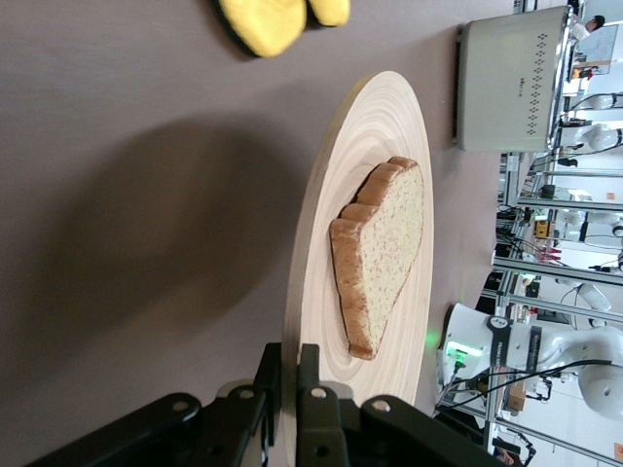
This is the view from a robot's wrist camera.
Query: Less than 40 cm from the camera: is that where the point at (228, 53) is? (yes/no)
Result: yes
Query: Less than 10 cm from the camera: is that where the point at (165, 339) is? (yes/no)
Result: no
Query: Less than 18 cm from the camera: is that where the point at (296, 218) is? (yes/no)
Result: no
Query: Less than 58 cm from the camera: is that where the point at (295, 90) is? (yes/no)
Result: yes
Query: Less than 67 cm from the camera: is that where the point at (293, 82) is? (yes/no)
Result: yes
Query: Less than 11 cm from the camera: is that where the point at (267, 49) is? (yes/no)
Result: no
